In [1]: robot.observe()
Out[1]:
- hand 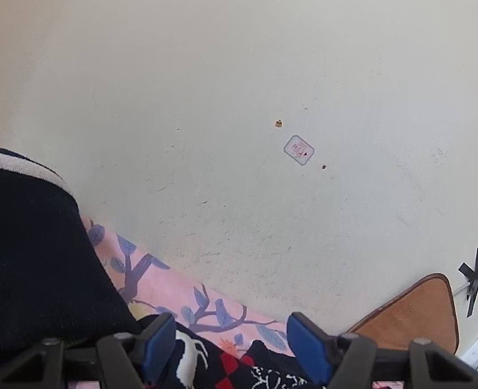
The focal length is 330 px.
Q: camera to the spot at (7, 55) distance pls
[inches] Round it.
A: 10
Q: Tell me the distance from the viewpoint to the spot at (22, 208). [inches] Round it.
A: 8
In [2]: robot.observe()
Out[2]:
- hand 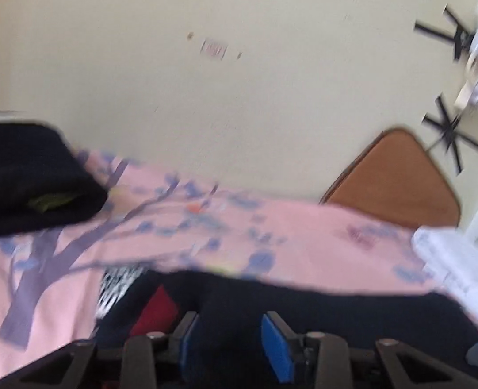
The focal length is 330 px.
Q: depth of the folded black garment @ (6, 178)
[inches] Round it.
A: 10
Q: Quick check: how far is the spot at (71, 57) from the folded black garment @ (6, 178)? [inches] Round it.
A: 9
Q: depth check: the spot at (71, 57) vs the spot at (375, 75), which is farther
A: spot at (375, 75)
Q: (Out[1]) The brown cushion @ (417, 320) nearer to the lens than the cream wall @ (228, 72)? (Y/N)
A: N
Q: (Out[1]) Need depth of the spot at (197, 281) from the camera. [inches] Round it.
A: 15
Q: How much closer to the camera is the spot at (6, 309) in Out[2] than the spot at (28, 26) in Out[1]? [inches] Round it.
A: 3
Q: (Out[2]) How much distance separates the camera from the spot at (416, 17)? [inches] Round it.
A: 18
